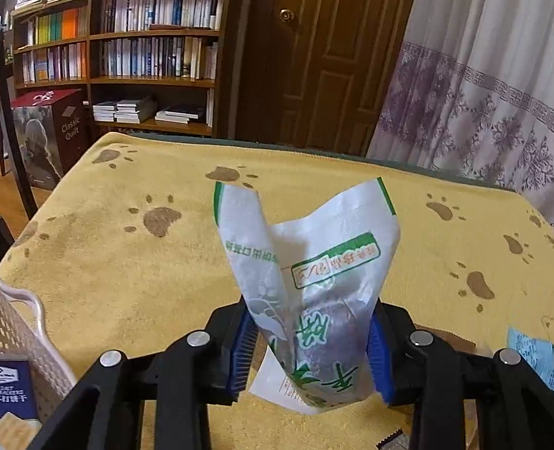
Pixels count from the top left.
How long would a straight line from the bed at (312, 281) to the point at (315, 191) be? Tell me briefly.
The camera can't see the bed from here.
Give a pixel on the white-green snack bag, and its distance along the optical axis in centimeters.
(311, 303), 9.4 cm
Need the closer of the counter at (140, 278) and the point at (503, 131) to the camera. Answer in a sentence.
When the counter at (140, 278) and the point at (503, 131) are compared by distance to the camera, the closer is the counter at (140, 278).
